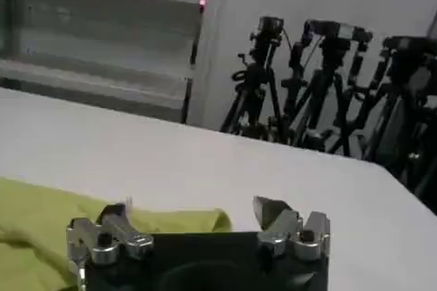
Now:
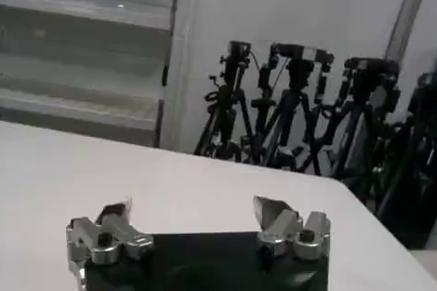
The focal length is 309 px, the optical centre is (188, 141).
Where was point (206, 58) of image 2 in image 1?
[236, 36]
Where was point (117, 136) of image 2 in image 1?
[142, 114]
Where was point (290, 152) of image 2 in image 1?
[319, 136]
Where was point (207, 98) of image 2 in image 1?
[235, 77]
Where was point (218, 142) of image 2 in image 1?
[245, 123]
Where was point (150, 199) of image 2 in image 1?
[185, 177]
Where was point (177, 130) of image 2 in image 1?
[204, 109]
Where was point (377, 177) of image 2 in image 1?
[413, 163]
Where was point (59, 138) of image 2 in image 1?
[90, 113]
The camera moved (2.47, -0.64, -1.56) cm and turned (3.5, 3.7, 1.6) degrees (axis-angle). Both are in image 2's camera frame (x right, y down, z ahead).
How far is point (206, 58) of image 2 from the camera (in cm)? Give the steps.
Match in image 1: (236, 36)
Lens distortion: small
Corrected for the turn = (236, 36) rotated by (-3.5, -3.7, -1.6) degrees = (212, 56)
Disparity in x = 212 - 206 = 6 px, too small to triangulate
Depth by eye: about 155.5 cm
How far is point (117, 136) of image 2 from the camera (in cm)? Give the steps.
Match in image 1: (142, 114)
Lens distortion: small
Corrected for the turn = (142, 114) rotated by (-3.5, -3.7, -1.6) degrees = (121, 134)
Disparity in x = 121 - 117 = 4 px, too small to triangulate
Depth by eye: about 149.2 cm
